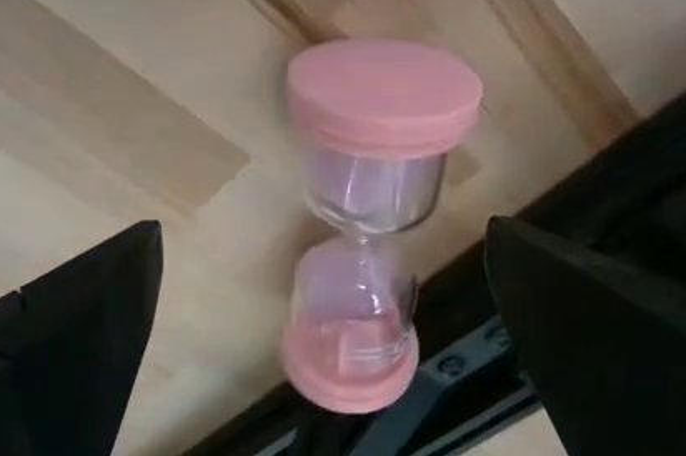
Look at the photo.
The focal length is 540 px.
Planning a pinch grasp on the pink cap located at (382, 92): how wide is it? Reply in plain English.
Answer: The pink cap located at (382, 92): about 4.1 centimetres.
